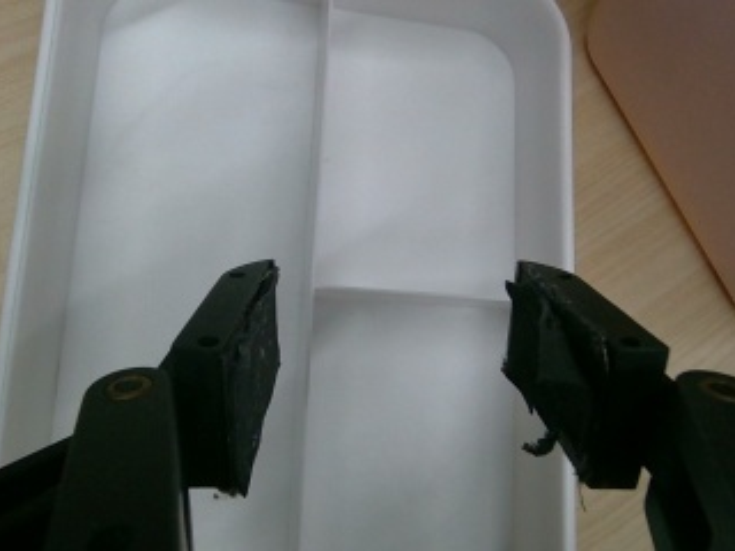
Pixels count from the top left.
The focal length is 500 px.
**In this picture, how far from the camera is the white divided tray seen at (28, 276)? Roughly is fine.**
The camera sees the white divided tray seen at (28, 276) at a depth of 130 mm.

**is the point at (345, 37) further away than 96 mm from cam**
yes

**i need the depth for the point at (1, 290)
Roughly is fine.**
The depth of the point at (1, 290) is 149 mm.

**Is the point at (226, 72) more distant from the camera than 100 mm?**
yes

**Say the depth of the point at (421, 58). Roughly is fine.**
The point at (421, 58) has a depth from the camera of 185 mm.

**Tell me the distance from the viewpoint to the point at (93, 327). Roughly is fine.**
In camera coordinates, the point at (93, 327) has a depth of 153 mm.

